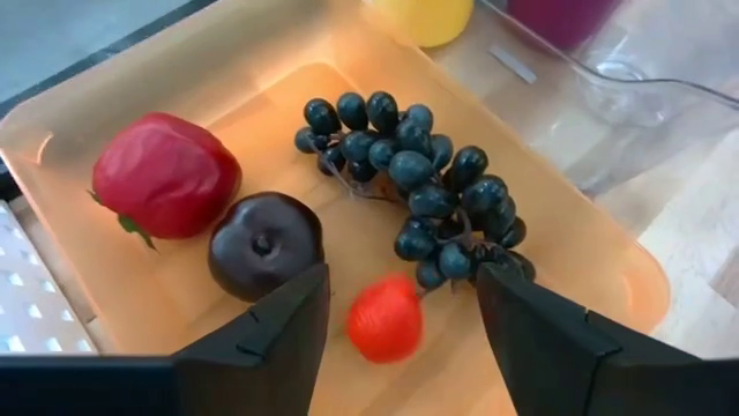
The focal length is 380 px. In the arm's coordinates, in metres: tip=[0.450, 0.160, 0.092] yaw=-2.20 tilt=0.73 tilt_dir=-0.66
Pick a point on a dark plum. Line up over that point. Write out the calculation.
Dark plum: pixel (265, 244)
Going straight down, the gripper lands at: (390, 307)
Gap right in the picture ≈ -0.057 m
Gap up in the picture ≈ 0.025 m
Picture right, in the arm's axes = (cos(yaw), sin(yaw)) = (cos(-2.20), sin(-2.20)) = (-0.589, -0.808)
Picture up, in the arm's axes = (-sin(yaw), cos(yaw)) = (0.808, -0.589)
Move = gap right × picture right + gap up × picture up = -0.057 × (-0.589, -0.808) + 0.025 × (0.808, -0.589) = (0.054, 0.031) m
Goal = tip + move = (0.450, 0.160) + (0.054, 0.031) = (0.504, 0.191) m
Length of the move = √(0.054² + 0.031²) = 0.062 m
Lined up before the move (within 0.02 m)? 0.062 ≥ 0.02, so no
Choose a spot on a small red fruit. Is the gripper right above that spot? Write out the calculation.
Small red fruit: pixel (385, 319)
Going straight down, the gripper lands at: (390, 307)
Gap right in the picture ≈ -0.003 m
Gap up in the picture ≈ -0.006 m
Picture right, in the arm's axes = (cos(yaw), sin(yaw)) = (cos(-2.20), sin(-2.20)) = (-0.589, -0.808)
Picture up, in the arm's axes = (-sin(yaw), cos(yaw)) = (0.808, -0.589)
Move = gap right × picture right + gap up × picture up = -0.003 × (-0.589, -0.808) + (-0.006) × (0.808, -0.589) = (-0.003, 0.006) m
Goal = tip + move = (0.450, 0.160) + (-0.003, 0.006) = (0.447, 0.166) m
Length of the move = √((-0.003)² + 0.006²) = 0.007 m
Lined up (within 0.02 m)? 0.007 < 0.02, so yes
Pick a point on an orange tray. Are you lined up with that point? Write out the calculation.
Orange tray: pixel (577, 249)
Going straight down, the gripper lands at: (390, 307)
Gap right in the picture ≈ 0.090 m
Gap up in the picture ≈ 0.027 m
Picture right, in the arm's axes = (cos(yaw), sin(yaw)) = (cos(-2.20), sin(-2.20)) = (-0.589, -0.808)
Picture up, in the arm's axes = (-sin(yaw), cos(yaw)) = (0.808, -0.589)
Move = gap right × picture right + gap up × picture up = 0.090 × (-0.589, -0.808) + 0.027 × (0.808, -0.589) = (-0.031, -0.089) m
Goal = tip + move = (0.450, 0.160) + (-0.031, -0.089) = (0.419, 0.071) m
Length of the move = √((-0.031)² + (-0.089)²) = 0.094 m
Lined up (within 0.02 m)? 0.094 ≥ 0.02, so no
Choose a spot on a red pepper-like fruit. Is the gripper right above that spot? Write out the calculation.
Red pepper-like fruit: pixel (165, 173)
Going straight down, the gripper lands at: (390, 307)
Gap right in the picture ≈ -0.106 m
Gap up in the picture ≈ 0.057 m
Picture right, in the arm's axes = (cos(yaw), sin(yaw)) = (cos(-2.20), sin(-2.20)) = (-0.589, -0.808)
Picture up, in the arm's axes = (-sin(yaw), cos(yaw)) = (0.808, -0.589)
Move = gap right × picture right + gap up × picture up = -0.106 × (-0.589, -0.808) + 0.057 × (0.808, -0.589) = (0.108, 0.052) m
Goal = tip + move = (0.450, 0.160) + (0.108, 0.052) = (0.558, 0.212) m
Length of the move = √(0.108² + 0.052²) = 0.120 m
Lined up (within 0.02 m)? 0.120 ≥ 0.02, so no
